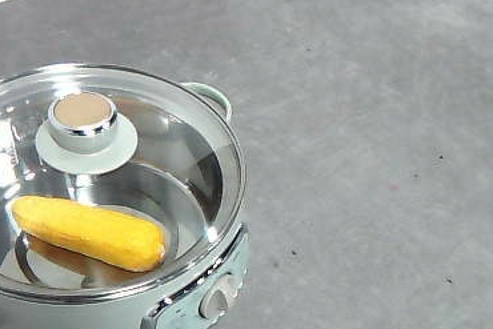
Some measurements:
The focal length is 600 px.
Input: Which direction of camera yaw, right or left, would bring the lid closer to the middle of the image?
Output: Left
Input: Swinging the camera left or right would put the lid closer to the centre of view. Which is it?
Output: Left
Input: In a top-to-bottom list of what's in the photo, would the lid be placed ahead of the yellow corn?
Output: Yes
